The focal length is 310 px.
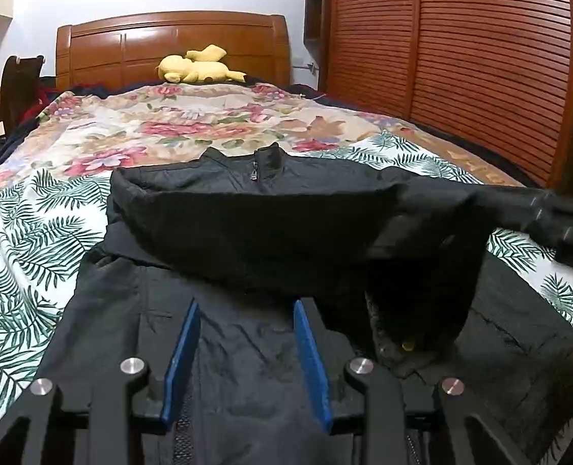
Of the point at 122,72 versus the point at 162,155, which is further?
the point at 122,72

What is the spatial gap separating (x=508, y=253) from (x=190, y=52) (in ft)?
5.764

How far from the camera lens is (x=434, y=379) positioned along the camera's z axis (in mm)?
209

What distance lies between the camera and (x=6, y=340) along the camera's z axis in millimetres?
193

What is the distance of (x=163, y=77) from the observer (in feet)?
4.725

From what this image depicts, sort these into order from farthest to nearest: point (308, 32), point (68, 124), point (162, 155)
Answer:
point (308, 32), point (68, 124), point (162, 155)

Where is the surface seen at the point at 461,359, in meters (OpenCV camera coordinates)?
(0.154, 0.108, 0.224)

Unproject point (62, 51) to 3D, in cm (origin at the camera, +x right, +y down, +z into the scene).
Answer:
(-124.9, -105.6, 122.9)

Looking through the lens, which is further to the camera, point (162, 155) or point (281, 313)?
point (162, 155)

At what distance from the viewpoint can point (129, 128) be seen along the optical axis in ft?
3.031

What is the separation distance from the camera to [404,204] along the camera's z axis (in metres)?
0.188

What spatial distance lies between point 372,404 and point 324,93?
67.68 inches

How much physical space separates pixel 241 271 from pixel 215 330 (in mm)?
59

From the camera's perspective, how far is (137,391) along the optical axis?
0.067 meters

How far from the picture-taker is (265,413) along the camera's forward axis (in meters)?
0.171

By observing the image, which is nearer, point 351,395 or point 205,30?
point 351,395

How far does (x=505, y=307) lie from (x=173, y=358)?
35.7 cm

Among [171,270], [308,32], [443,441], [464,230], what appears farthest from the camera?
[308,32]

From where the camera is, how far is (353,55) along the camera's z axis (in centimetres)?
140.3

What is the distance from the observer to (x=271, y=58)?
1.795 m

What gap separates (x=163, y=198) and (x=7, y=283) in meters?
0.232

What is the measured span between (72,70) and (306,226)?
1855 mm

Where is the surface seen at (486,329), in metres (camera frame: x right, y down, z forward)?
(0.201, 0.095, 0.255)
